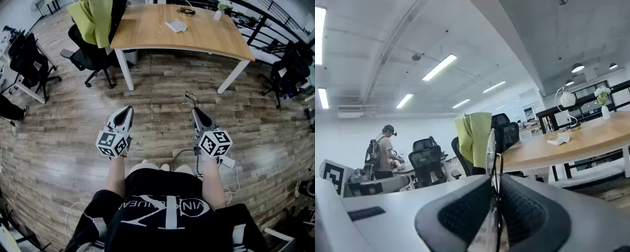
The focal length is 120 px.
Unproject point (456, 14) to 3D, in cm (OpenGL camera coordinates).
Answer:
(-50.9, 257.3, -224.5)

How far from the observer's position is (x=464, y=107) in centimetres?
699.0

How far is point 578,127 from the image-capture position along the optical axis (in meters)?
0.79

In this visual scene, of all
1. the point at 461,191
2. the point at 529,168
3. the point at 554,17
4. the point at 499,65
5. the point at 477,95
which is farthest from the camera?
the point at 477,95

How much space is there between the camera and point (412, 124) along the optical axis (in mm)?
5854

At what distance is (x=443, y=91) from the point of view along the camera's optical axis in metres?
5.98

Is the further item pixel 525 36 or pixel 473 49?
pixel 473 49

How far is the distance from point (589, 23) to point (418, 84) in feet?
22.10

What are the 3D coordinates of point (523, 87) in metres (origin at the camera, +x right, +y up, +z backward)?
(2.571, 1.943, -5.540)

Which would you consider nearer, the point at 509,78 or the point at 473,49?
the point at 473,49

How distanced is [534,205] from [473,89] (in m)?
6.54

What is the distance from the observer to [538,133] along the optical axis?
5.12m

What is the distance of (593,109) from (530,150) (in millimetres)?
7434

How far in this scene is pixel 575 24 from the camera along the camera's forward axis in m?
2.12

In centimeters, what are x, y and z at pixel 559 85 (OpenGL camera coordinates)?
(465.4, 214.6, -524.5)

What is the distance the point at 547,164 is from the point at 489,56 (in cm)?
452.0

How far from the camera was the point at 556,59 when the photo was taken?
398.7 cm

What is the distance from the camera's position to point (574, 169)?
4.232 feet

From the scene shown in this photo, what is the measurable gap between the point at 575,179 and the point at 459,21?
12.786 ft

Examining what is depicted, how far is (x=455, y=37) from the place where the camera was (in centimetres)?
297.6

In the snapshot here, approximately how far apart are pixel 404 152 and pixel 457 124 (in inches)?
210.44

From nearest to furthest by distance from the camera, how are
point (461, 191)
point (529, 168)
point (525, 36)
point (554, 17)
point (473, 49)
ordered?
point (461, 191) → point (529, 168) → point (554, 17) → point (525, 36) → point (473, 49)

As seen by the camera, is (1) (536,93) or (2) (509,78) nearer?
(1) (536,93)
